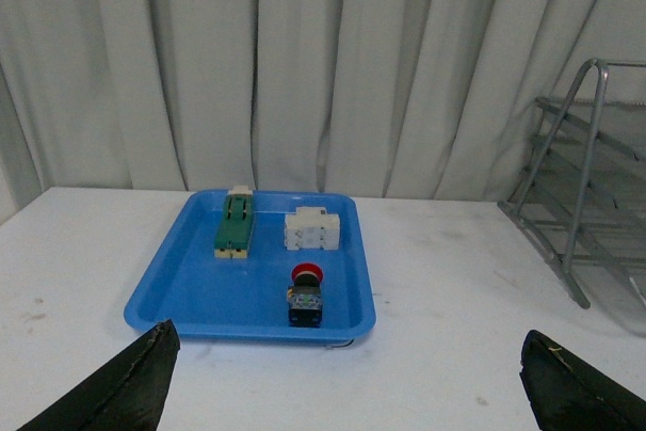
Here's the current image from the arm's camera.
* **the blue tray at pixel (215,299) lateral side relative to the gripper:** left
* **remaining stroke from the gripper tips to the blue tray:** 12.8 inches
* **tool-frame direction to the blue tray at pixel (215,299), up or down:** down
